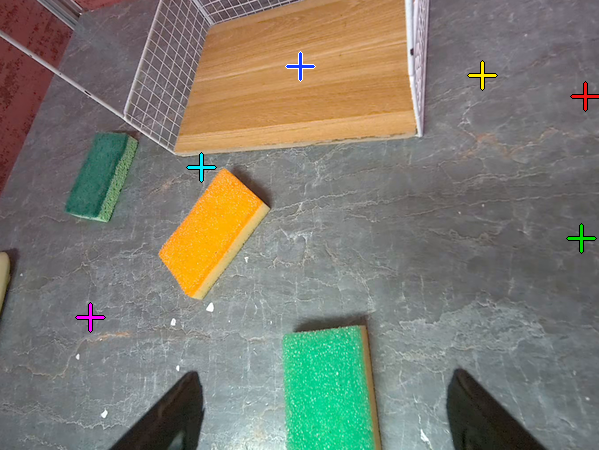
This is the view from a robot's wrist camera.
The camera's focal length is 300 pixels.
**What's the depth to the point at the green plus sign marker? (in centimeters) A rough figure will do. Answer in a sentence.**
The distance between the lens and the point at the green plus sign marker is 20 cm.

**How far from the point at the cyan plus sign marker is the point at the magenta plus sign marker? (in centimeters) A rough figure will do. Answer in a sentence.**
The estimated distance from the point at the cyan plus sign marker to the point at the magenta plus sign marker is 22 cm.

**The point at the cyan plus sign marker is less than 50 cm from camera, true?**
yes

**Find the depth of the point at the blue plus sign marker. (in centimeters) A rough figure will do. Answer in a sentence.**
The depth at the point at the blue plus sign marker is 34 cm.

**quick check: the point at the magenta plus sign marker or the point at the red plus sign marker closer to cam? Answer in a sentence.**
Of the point at the red plus sign marker and the point at the magenta plus sign marker, the one nearer the lens is the point at the red plus sign marker.

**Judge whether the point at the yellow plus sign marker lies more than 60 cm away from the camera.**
no

